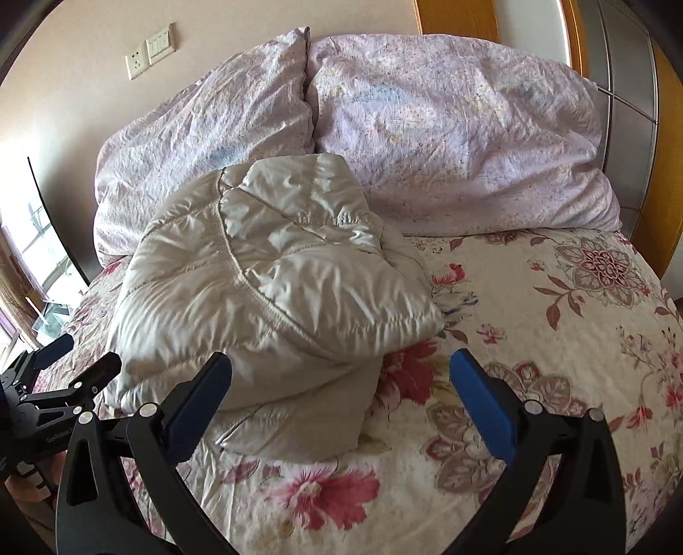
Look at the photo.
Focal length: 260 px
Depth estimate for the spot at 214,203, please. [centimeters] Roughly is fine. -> 23
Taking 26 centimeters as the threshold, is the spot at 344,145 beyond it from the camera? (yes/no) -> yes
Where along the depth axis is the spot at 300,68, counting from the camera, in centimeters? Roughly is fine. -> 32
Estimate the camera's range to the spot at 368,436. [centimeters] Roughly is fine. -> 17
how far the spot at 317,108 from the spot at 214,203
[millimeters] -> 240
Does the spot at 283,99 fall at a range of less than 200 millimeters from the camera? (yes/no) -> no
